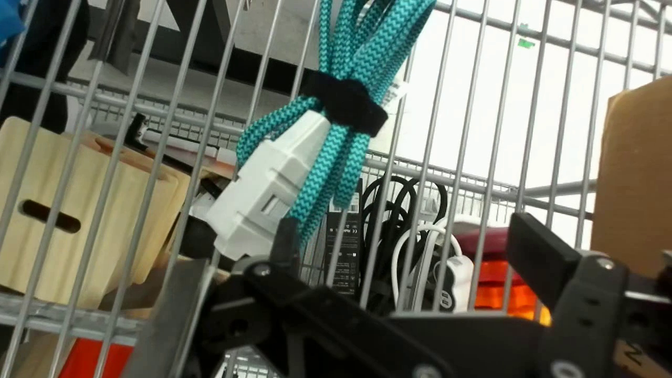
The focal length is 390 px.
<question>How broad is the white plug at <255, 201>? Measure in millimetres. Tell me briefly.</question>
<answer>About 29 mm across.</answer>
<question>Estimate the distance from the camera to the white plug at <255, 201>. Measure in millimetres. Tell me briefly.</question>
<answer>Close to 168 mm.</answer>
